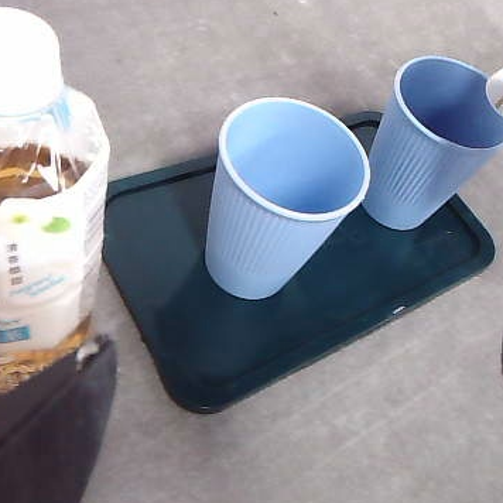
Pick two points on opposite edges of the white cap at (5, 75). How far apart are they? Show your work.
True size ≈ 3.4 cm
Opposite edges: (5, 7), (5, 115)
Size in pixels = 115 - 7 = 108 px
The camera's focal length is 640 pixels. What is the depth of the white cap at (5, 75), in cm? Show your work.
Distance from the camera = focal length · true size / size in pixels = 640 · 3.4 / 108 = 20.1 cm
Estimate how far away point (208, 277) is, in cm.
40.5
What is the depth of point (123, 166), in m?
0.442
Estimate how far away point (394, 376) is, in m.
0.408
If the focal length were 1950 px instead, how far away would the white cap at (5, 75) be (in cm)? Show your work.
Distance from the camera = focal length · true size / size in pixels = 1950 · 3.4 / 108 = 61.4 cm
